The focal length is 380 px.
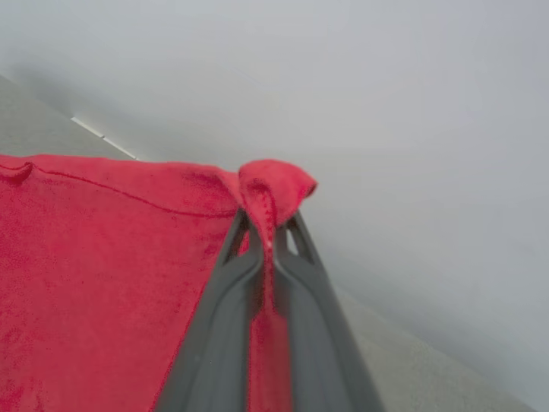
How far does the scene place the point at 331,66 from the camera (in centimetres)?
41.3

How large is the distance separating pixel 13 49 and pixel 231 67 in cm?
51.5

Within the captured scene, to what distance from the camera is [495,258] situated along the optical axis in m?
0.452

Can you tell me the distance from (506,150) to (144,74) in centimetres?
49.0

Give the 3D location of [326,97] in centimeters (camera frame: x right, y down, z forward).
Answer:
(6.1, -12.9, 43.6)

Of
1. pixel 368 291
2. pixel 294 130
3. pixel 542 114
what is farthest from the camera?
pixel 368 291

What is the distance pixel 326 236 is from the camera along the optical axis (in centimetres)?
55.9

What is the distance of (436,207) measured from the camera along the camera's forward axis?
1.479ft

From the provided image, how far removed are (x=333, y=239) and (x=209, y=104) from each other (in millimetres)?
268

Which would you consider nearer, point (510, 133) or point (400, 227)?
point (510, 133)

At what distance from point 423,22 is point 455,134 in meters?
0.120

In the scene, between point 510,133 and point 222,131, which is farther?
point 222,131

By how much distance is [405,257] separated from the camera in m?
0.514

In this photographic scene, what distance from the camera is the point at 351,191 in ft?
1.620

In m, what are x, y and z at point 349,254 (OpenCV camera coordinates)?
(0.110, 0.070, 0.558)

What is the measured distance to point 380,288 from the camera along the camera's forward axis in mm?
568

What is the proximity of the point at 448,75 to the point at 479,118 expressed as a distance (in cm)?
5.4

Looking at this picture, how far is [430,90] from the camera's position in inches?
14.96

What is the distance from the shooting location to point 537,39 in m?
0.316

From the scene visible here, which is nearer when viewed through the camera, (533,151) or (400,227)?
(533,151)

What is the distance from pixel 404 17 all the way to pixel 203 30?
24.8 centimetres

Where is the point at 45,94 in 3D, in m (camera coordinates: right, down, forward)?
(-0.454, -0.221, 0.703)

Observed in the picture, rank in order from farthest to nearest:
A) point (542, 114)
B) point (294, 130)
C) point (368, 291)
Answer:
point (368, 291)
point (294, 130)
point (542, 114)
